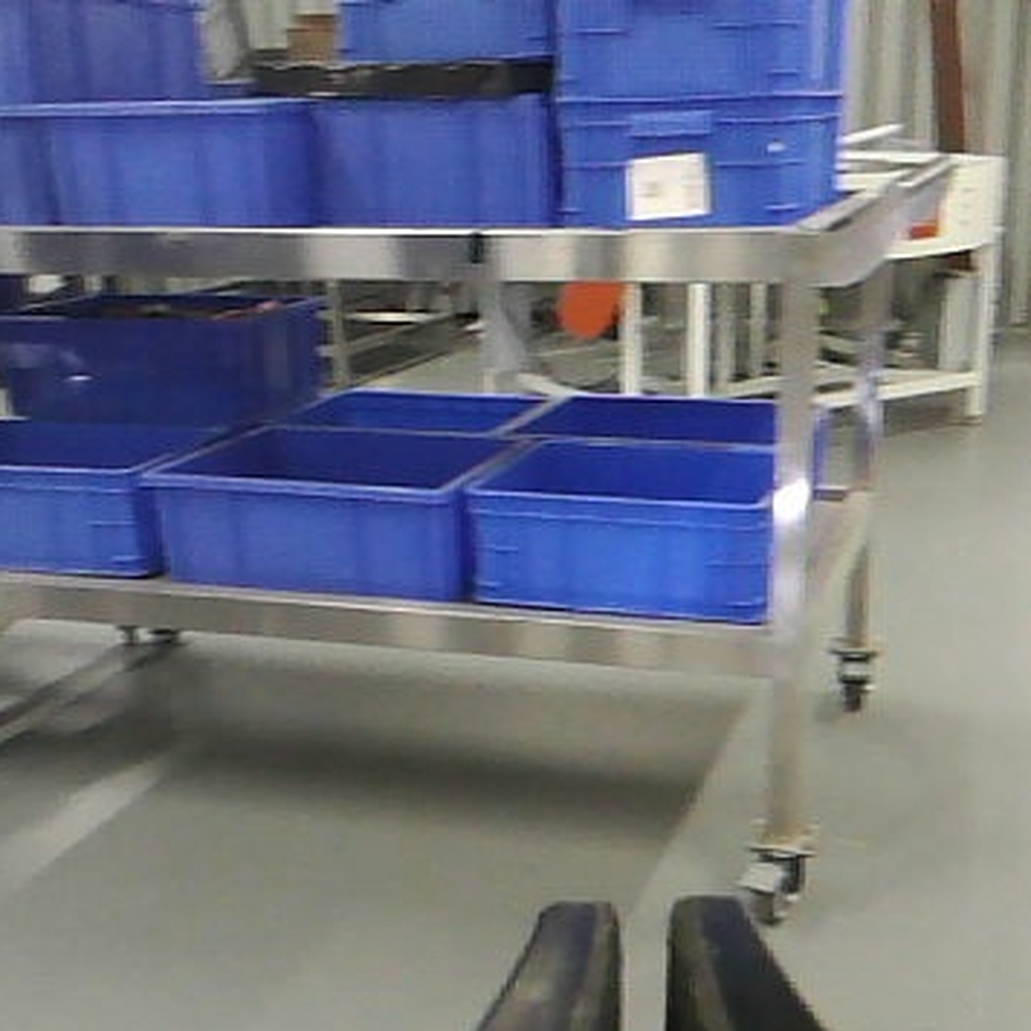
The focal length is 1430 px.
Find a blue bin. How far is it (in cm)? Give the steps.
Position in the image: (592, 528)
Edge pixels: (472, 524), (773, 536)
Size in pixels = sqrt((773 - 472)^2 + (536 - 524)^2) = 301 px
True size ≈ 41.3 cm
Depth = focal length * true size / size in pixels = 1430 * 41.3 / 301 = 196.2 cm
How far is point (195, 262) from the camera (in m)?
1.85
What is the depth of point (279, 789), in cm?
231.0
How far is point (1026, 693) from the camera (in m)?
2.58
